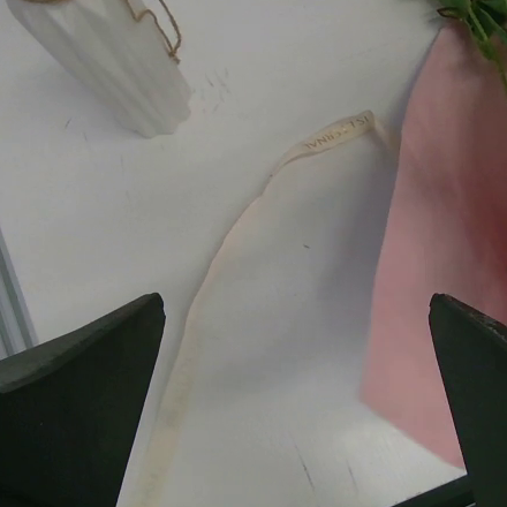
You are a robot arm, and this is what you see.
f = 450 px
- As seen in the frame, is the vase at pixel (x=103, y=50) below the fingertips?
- No
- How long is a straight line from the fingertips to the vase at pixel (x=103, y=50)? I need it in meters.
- Approx. 0.267m
